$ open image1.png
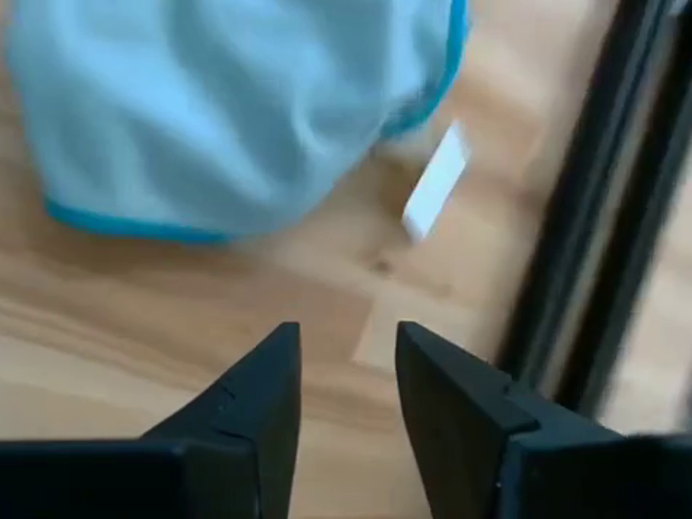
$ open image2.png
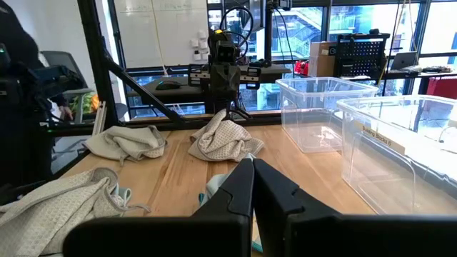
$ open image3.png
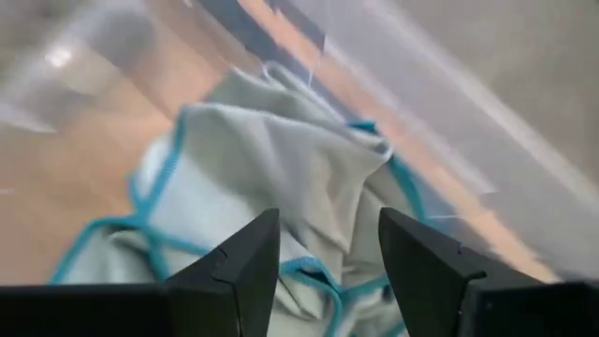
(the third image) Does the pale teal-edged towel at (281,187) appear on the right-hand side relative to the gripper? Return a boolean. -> false
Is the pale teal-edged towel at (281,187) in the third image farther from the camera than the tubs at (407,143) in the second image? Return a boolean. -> false
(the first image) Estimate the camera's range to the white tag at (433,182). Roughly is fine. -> approximately 24 centimeters
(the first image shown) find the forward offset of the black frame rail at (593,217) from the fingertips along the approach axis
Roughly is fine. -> approximately 17 centimeters
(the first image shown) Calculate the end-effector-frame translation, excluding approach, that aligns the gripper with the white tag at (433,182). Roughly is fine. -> right: 5 centimeters, up: 1 centimeter
